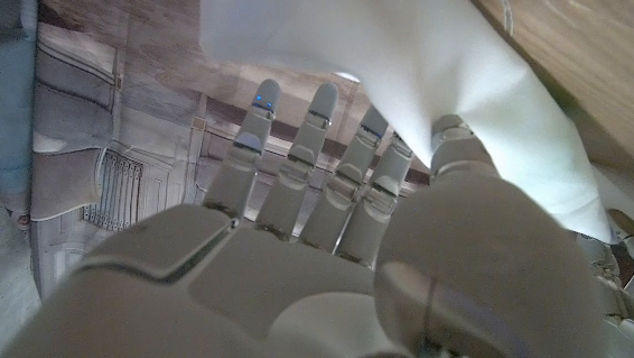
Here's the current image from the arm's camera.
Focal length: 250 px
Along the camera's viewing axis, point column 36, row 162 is 0.54 m out.
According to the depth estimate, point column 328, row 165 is 0.60 m from the camera.
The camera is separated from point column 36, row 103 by 0.50 m.
